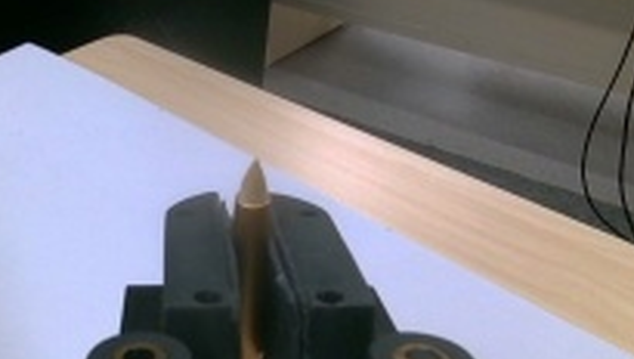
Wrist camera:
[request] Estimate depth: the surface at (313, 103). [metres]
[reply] 1.86 m.
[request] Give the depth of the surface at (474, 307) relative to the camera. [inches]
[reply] 14 in.
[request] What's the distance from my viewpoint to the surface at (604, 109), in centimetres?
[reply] 156 cm.
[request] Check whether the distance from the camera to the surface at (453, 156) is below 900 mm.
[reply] No.
